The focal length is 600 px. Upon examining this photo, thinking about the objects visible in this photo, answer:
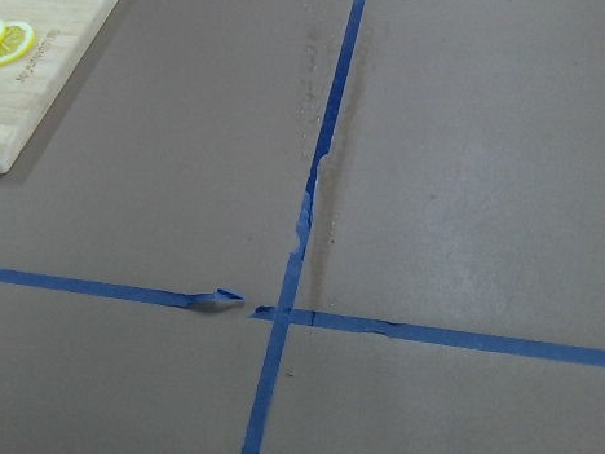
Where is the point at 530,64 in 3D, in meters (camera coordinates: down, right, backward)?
(-0.125, 0.175, -0.476)

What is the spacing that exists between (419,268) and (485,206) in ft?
0.216

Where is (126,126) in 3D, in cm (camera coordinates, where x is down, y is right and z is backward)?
(-8.1, -14.1, -47.3)

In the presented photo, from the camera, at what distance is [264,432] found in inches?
12.59

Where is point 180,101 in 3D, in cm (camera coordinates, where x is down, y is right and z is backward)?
(-10.2, -10.0, -48.6)

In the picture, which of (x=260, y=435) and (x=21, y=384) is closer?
(x=260, y=435)

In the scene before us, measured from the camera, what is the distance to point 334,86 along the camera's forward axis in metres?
0.480

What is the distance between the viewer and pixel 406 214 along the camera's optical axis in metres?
0.400

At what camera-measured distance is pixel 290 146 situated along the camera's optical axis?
1.460ft

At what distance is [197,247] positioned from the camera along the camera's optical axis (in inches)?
15.61

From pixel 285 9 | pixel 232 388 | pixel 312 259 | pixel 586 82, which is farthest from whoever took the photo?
pixel 285 9

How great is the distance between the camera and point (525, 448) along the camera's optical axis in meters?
0.306

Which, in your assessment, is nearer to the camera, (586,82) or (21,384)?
(21,384)

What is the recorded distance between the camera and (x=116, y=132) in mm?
470

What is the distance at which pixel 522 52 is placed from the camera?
0.485 metres

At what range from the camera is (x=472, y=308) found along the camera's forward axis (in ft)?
1.166

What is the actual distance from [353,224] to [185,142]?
0.150 metres

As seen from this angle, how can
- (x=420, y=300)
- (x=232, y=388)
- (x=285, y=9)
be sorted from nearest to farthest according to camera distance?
(x=232, y=388)
(x=420, y=300)
(x=285, y=9)

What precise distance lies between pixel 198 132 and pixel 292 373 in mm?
213

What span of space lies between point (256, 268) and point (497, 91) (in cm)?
23.0

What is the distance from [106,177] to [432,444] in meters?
0.292

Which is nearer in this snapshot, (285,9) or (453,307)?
(453,307)

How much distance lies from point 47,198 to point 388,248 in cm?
25.1
